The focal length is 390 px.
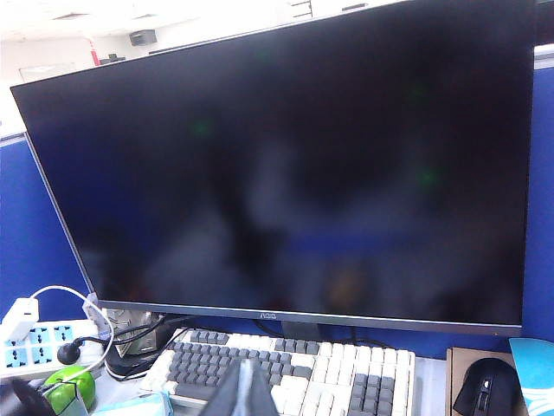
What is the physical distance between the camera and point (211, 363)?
670mm

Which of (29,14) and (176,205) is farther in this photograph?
(29,14)

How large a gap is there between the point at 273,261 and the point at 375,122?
22.2 cm

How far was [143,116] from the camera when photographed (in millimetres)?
466

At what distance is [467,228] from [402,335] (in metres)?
0.293

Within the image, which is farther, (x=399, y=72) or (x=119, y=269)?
(x=119, y=269)

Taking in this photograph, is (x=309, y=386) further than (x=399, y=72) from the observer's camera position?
Yes

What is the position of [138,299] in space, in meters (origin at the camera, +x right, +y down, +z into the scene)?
(-0.225, 0.146, 0.622)

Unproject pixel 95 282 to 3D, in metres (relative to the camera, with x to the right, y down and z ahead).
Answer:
(-0.297, 0.120, 0.630)

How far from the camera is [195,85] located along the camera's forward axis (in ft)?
1.408

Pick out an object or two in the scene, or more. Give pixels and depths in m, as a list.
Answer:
- monitor (286, 173): 0.450 m
- keyboard (294, 373): 0.614 m

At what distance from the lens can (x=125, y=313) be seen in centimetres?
70.2

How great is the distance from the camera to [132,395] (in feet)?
2.225

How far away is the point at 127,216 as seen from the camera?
54.7cm

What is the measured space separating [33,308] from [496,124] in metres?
0.713

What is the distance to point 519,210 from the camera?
1.295 ft

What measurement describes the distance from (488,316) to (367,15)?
0.359m

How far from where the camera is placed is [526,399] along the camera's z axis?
48.7 centimetres
